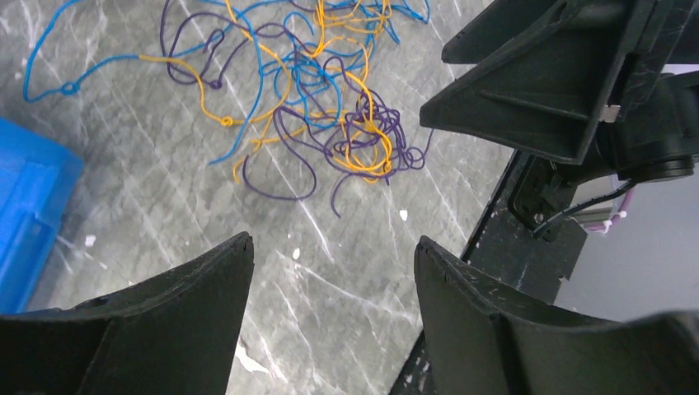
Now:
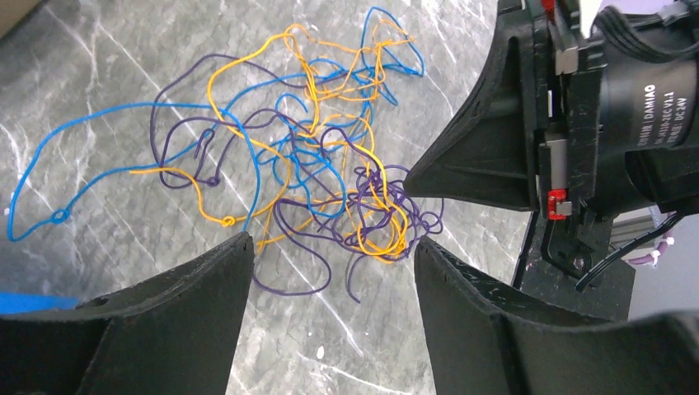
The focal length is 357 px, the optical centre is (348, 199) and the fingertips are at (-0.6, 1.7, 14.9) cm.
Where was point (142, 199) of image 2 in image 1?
[147, 89]
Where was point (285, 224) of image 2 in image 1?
[282, 126]
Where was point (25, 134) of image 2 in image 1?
[38, 4]
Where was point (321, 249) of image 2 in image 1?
[310, 163]
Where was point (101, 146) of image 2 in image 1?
[112, 32]
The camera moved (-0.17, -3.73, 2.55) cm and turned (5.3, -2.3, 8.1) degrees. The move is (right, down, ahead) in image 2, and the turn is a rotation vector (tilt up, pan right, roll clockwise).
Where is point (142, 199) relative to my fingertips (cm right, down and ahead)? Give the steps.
Match in image 1: (147, 89)
Lens distortion: small
With the camera's turn undone = (147, 89) rotated by (-5.3, 2.3, -8.1) degrees = (159, 153)
Parallax in y = 153 − 199 = -46 px
Pixels from centre = 153 − 199 = -46 px
Depth = (focal length × move down − pixels from centre × move ahead) ÷ parallax = (357 × (-3.73) − (-46) × 2.55) ÷ (-46) = (-1331.61 − (-117.3)) ÷ (-46) = -1214.31 ÷ (-46) = 26.4 cm
Right of the camera ≈ -15.5 cm
Down from the camera ≈ 0.0 cm
Offset = (right, down, depth) − fingertips = (-15.5, 0.0, 26.4) − (-0.6, 1.7, 14.9) = (-14.9, -1.7, 11.5) cm
Would closing now pinch that exact spot? no
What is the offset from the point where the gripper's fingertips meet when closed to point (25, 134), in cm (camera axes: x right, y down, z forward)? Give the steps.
Match in image 1: (38, 4)
Lens distortion: small
With the camera's turn undone = (38, 4) rotated by (-5.3, 2.3, -8.1) degrees = (53, 91)
Parallax in y = 91 − 134 = -43 px
Pixels from centre = 91 − 199 = -108 px
Depth = (focal length × move down − pixels from centre × move ahead) ÷ parallax = (357 × (-3.73) − (-108) × 2.55) ÷ (-43) = (-1331.61 − (-275.4)) ÷ (-43) = -1056.21 ÷ (-43) = 24.6 cm
Right of the camera ≈ -22.6 cm
Down from the camera ≈ -4.6 cm
Offset = (right, down, depth) − fingertips = (-22.6, -4.6, 24.6) − (-0.6, 1.7, 14.9) = (-22.0, -6.3, 9.7) cm
Would closing now pinch that exact spot? no
